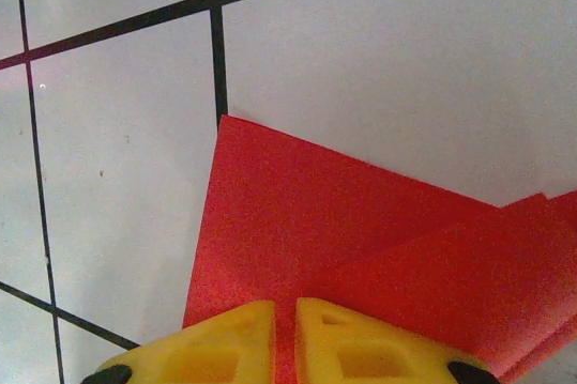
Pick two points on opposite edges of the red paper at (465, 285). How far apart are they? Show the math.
Physical span ≈ 2.5 cm
Edges: (445, 230), (498, 374)
Span in pixels = sqrt((498 - 445)^2 + (374 - 230)^2) = 153 px
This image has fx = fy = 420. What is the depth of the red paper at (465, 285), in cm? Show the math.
Depth = focal length * physical span / span in pixels = 420 * 2.5 / 153 = 6.9 cm
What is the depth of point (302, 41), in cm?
8.7
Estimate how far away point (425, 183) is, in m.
0.074
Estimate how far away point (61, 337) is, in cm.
16.7
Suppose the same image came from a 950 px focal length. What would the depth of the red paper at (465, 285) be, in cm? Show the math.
Depth = focal length * physical span / span in pixels = 950 * 2.5 / 153 = 15.5 cm
